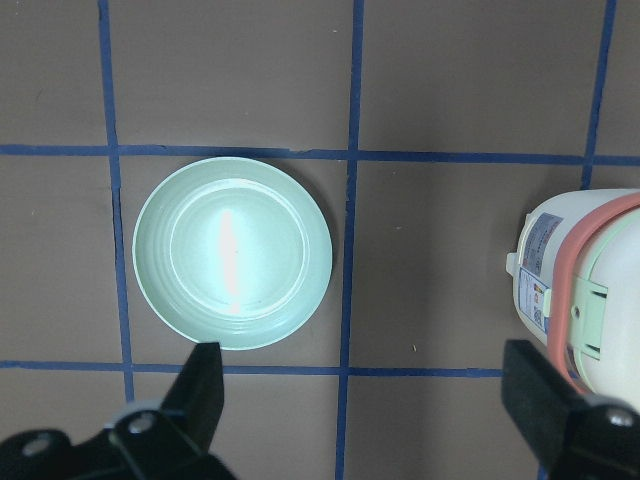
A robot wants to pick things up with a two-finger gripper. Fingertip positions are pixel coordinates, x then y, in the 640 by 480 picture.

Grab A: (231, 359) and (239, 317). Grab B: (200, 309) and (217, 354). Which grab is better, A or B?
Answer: A

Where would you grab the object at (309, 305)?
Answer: [[158, 174], [189, 206]]

